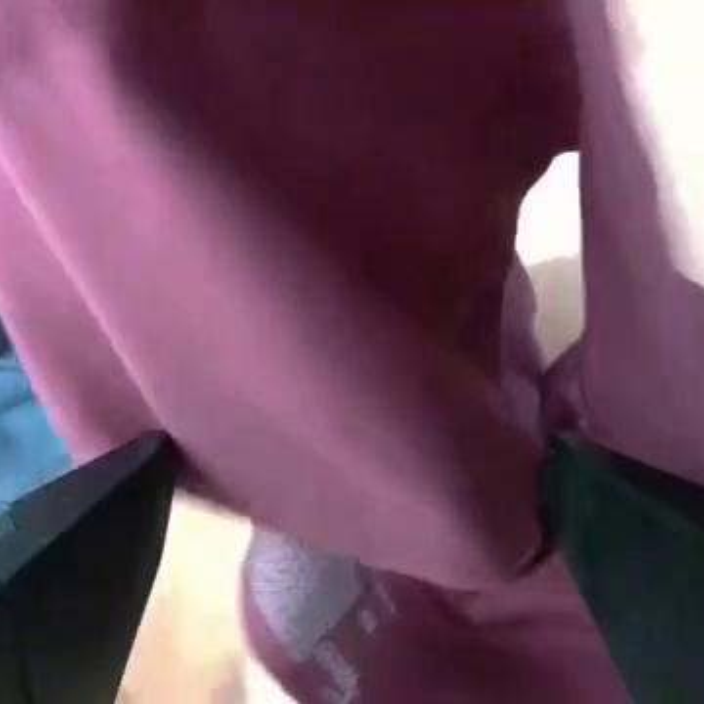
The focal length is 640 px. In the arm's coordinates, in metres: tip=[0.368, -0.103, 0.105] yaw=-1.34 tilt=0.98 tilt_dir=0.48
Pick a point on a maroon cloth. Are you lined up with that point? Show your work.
Maroon cloth: at (337, 431)
Going straight down, the gripper lands at: (361, 468)
Gap right in the image ≈ -0.001 m
Gap up in the image ≈ 0.001 m
Image right, in the arm's axes = (cos(yaw), sin(yaw)) = (cos(-1.34), sin(-1.34)) = (0.229, -0.973)
Image up, in the arm's axes = (-sin(yaw), cos(yaw)) = (0.973, 0.229)
Move = gap right × image right + gap up × image up = -0.001 × (0.229, -0.973) + 0.001 × (0.973, 0.229) = (0.001, 0.001) m
Target = tip + move = (0.368, -0.103) + (0.001, 0.001) = (0.369, -0.102) m
Distance to move = √(0.001² + 0.001²) = 0.001 m
Lined up (within 0.02 m)? 0.001 < 0.02, so yes
